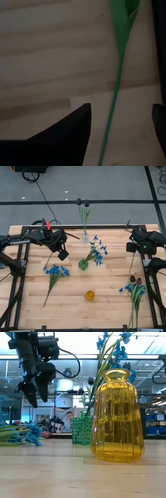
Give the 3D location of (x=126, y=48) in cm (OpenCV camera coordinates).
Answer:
(5.3, -4.2, 17.6)

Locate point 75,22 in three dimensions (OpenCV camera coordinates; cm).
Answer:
(-0.8, -7.1, 18.2)

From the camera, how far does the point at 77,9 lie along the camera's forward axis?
18.0cm

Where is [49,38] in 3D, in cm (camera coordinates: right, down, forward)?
(-4.0, -5.4, 19.1)

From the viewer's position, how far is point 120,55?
0.586 ft

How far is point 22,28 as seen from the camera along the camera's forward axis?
0.640 feet

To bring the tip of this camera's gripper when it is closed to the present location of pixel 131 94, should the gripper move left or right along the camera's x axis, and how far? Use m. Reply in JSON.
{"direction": "right", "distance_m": 0.032}

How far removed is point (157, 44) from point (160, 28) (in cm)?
1.8

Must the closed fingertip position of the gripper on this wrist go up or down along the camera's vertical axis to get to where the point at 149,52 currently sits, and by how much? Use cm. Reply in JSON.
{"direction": "up", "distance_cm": 5.6}

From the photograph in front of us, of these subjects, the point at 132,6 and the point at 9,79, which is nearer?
the point at 132,6

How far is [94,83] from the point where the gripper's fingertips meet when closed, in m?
0.088

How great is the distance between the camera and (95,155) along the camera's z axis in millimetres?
206

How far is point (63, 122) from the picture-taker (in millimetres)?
76

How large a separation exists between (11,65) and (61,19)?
86 mm

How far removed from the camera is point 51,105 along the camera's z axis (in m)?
0.205

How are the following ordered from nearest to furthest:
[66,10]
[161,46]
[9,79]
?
[161,46]
[66,10]
[9,79]

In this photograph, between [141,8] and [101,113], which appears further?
[101,113]

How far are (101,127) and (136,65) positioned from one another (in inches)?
3.65

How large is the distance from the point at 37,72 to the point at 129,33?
12.4 centimetres

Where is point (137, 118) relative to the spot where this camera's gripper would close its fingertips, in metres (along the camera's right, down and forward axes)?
(0.041, 0.027, 0.081)

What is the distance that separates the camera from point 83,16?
18.0 centimetres

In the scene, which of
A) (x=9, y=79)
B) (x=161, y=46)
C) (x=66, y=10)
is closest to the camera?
(x=161, y=46)

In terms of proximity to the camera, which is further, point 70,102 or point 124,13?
point 70,102

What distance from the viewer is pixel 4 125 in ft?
0.724

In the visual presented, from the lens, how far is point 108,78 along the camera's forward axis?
0.610 feet

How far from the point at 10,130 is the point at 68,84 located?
0.103m

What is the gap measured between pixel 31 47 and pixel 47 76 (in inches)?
1.57
